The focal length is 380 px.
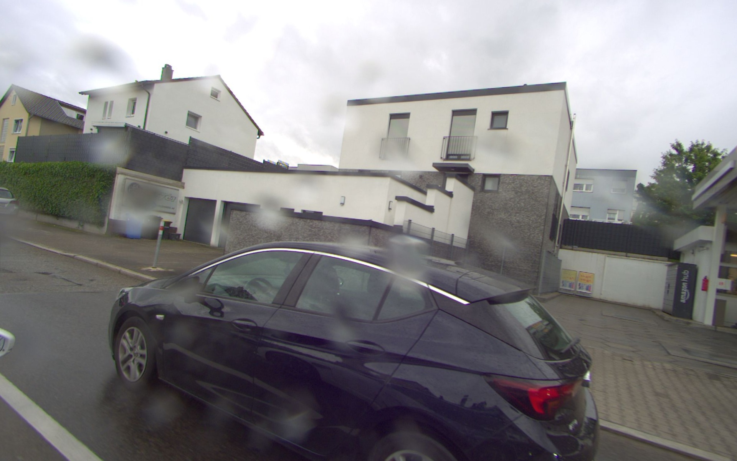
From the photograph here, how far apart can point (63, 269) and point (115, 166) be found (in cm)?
1037

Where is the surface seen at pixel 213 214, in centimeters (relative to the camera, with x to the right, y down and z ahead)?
(-747, -122, 1814)

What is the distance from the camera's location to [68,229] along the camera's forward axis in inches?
708

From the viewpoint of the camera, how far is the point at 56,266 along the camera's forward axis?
8.76 metres

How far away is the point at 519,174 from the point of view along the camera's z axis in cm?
1569

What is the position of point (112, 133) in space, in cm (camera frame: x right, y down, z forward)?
(-1261, -504, 1855)

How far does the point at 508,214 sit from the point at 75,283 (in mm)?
14355

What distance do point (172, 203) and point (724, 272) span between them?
23.6 m

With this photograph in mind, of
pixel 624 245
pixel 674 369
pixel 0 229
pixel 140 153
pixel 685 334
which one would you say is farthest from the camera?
pixel 624 245

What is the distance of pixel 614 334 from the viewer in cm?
919

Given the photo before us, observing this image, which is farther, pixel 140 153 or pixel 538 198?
pixel 140 153

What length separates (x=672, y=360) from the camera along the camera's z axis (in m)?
6.89

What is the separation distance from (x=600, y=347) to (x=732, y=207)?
11.1 metres

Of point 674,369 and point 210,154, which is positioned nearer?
point 674,369

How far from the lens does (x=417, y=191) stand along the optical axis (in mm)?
14915

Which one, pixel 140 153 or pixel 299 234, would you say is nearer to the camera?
pixel 299 234

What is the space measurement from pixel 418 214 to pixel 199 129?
879 inches

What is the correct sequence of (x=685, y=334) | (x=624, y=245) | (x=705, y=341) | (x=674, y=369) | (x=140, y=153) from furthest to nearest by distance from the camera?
(x=624, y=245) > (x=140, y=153) > (x=685, y=334) > (x=705, y=341) > (x=674, y=369)

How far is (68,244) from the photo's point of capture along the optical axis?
12.8 m

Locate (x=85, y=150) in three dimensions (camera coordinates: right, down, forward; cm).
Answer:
(-1446, -444, 1923)

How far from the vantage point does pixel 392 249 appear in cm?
1085

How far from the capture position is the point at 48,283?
682cm

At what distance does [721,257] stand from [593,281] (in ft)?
22.8
